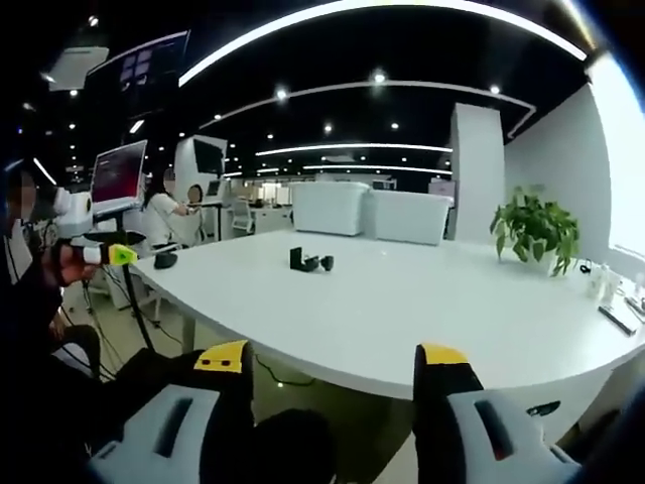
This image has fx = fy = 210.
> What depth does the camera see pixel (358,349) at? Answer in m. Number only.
0.23
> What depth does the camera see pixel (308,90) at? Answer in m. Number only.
2.71
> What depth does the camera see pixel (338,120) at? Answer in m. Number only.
4.15
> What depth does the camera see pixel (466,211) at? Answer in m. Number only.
2.48
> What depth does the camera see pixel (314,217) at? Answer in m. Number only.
1.15
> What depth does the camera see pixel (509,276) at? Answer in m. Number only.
0.48
